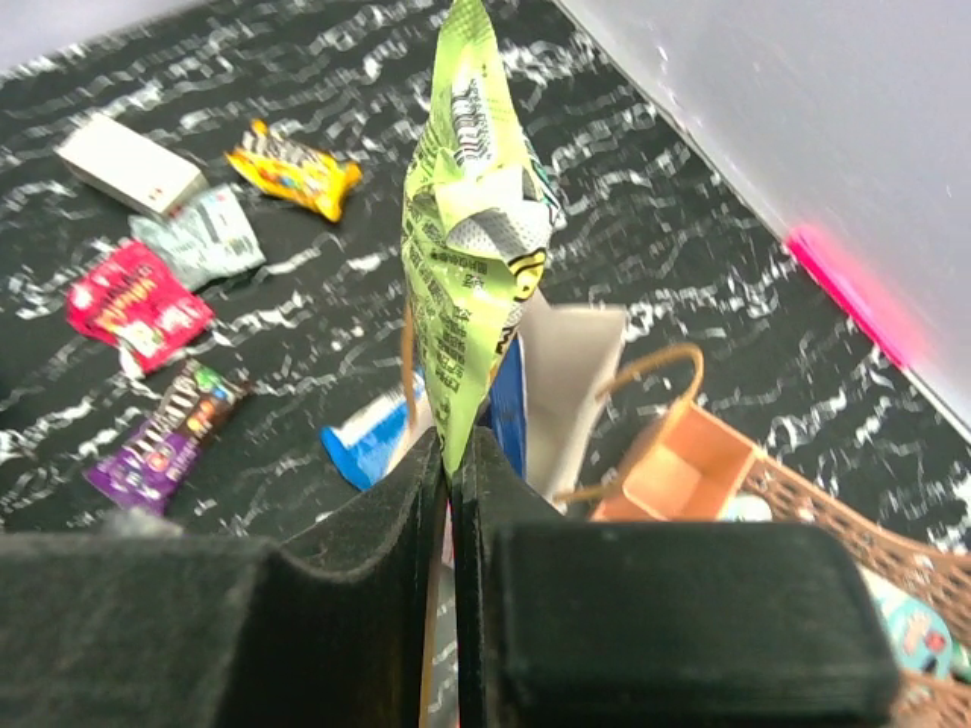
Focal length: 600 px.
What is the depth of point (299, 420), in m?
0.486
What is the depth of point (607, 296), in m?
0.548
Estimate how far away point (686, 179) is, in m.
0.604
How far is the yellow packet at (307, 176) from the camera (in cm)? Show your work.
Actual span: about 11.2 cm
Edges: (239, 146), (347, 194)
Span in pixels = sqrt((347 - 239)^2 + (194 - 146)^2) = 118 px
Distance from the camera = focal length * actual span / span in pixels = 600 * 11.2 / 118 = 56.9 cm
